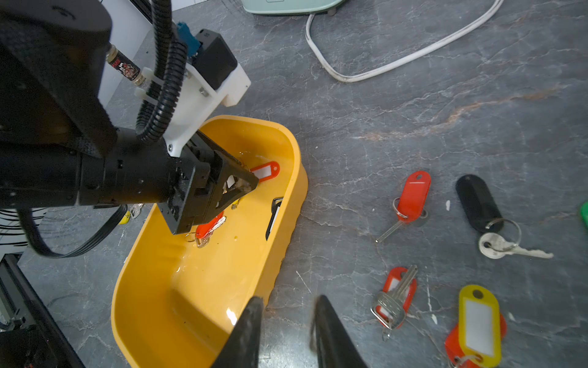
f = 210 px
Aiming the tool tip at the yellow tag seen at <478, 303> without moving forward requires 14.2 cm right and 5.6 cm down.
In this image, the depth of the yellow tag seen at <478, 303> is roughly 15.3 cm.
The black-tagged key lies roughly 18.3 cm from the fingertips.
